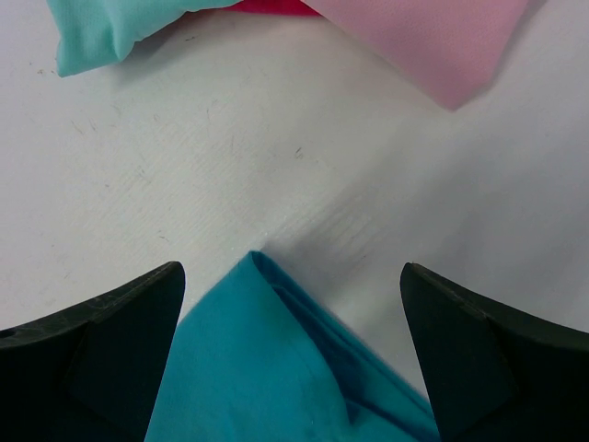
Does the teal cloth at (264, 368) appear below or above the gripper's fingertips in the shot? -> Below
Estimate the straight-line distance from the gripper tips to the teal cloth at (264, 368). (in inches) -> About 3.4 inches
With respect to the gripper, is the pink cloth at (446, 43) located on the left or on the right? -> Right
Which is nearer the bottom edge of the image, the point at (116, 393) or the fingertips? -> The point at (116, 393)
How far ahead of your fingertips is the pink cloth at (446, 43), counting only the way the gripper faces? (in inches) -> About 2.9 inches
